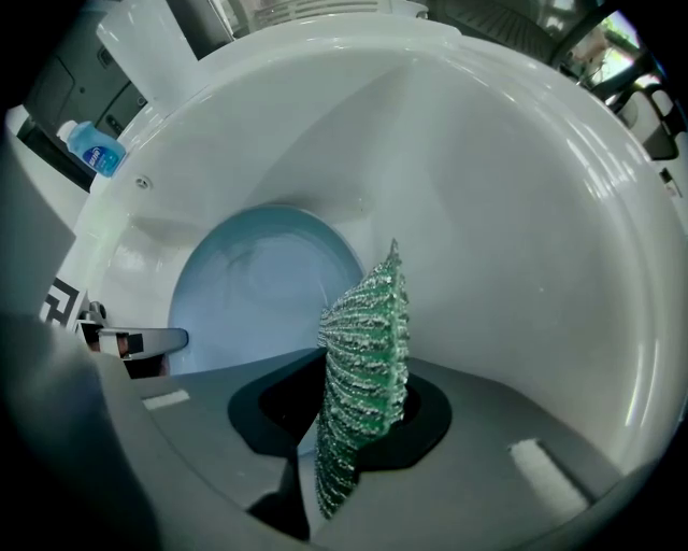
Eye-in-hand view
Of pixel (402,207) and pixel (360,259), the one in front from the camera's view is pixel (402,207).
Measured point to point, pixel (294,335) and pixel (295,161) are 16.2 cm apart.
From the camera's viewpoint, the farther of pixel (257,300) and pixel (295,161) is pixel (257,300).
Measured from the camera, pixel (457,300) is 13.8 cm away.
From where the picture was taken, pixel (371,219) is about 15.4 cm away.
